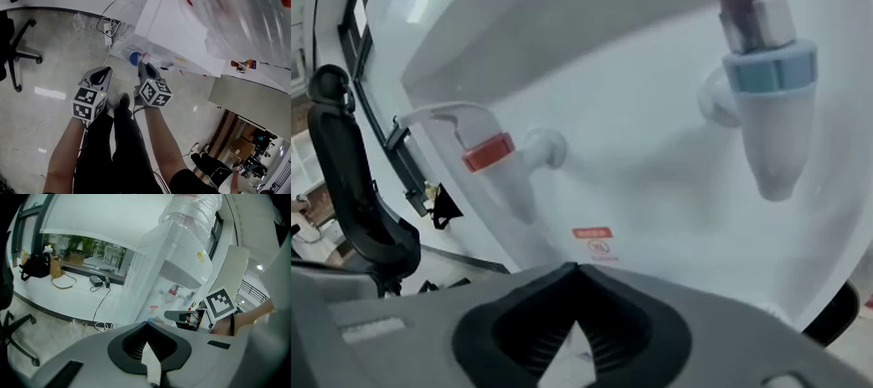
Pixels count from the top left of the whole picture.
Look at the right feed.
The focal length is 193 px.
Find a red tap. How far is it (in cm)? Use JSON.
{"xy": [498, 152], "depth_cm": 8.1}
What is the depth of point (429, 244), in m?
1.40
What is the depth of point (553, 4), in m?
0.07
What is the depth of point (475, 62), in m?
0.10
